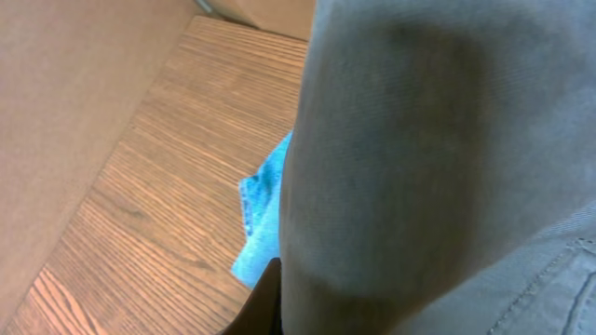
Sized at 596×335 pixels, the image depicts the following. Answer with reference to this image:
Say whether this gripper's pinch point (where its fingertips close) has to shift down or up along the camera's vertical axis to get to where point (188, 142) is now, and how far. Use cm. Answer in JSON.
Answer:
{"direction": "up", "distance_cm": 6.4}

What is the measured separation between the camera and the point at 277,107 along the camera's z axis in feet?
1.09

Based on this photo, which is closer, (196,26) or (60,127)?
(60,127)

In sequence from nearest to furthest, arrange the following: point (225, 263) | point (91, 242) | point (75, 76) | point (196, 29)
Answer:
point (225, 263), point (75, 76), point (91, 242), point (196, 29)

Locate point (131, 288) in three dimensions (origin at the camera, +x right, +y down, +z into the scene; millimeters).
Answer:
(-185, 133, 330)

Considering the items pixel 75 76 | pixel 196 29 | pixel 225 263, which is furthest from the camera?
pixel 196 29

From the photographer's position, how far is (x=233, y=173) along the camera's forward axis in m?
0.33

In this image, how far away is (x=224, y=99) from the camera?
364 mm

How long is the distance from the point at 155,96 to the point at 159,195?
0.14 meters

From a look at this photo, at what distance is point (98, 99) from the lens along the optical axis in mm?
371

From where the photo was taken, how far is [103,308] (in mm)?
335

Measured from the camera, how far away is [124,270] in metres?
0.34

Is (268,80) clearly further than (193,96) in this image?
No

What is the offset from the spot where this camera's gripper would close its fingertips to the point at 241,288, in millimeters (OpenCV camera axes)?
(-54, 81, 192)

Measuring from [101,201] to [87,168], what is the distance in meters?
0.05

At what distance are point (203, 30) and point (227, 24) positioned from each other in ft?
0.13

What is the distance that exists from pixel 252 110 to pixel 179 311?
0.22 meters

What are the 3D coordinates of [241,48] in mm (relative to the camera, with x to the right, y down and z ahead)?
(-73, -150, 378)

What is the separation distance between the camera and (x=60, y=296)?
362 mm

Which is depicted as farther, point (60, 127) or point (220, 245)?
point (60, 127)

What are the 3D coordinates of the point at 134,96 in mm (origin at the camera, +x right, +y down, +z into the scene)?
(-222, -97, 404)

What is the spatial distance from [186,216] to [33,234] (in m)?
0.21

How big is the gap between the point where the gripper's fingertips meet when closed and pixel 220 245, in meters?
0.23

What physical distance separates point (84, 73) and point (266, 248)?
1.006ft

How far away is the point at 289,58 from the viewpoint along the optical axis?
345mm

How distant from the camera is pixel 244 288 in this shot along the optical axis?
287mm
